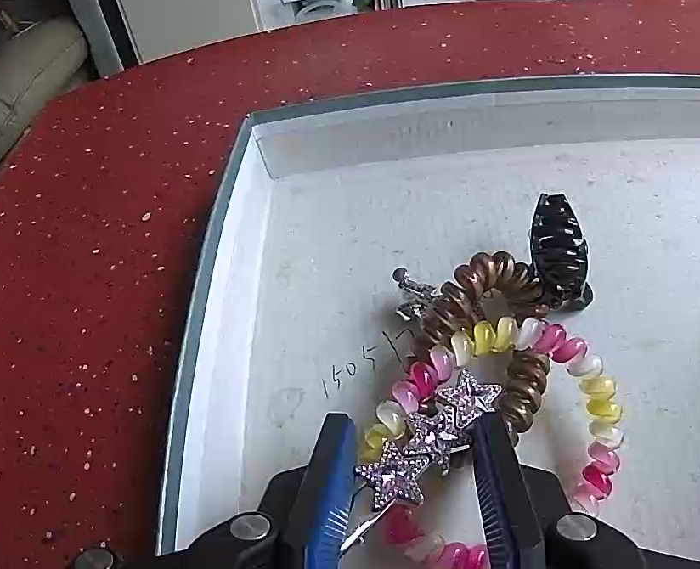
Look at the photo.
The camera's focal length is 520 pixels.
Q: distance camera the spot at (148,74)
Reply in plain English.
A: The depth of the spot at (148,74) is 0.362 m.
Q: Give me the depth of the spot at (425,304). Reply in plain English.
A: Relative to the camera, the spot at (425,304) sits at a depth of 0.154 m.
Q: Please give distance of the spot at (265,99) from the spot at (262,461). Reply in plain English.
A: A string stretched from the spot at (265,99) to the spot at (262,461) would measure 0.218 m.
Q: Please compare the spot at (311,218) and the spot at (265,99) and say which is nearer to the camera. Reply in plain English.
A: The nearer to the camera, of the spot at (311,218) and the spot at (265,99), is the spot at (311,218).
Q: How far off is the spot at (377,369) from whoever took this picture? Reply in plain English.
A: The estimated depth of the spot at (377,369) from the camera is 0.160 m.
Q: Please report the distance between the lens and the spot at (126,488). Reply in plain English.
A: The depth of the spot at (126,488) is 0.153 m.
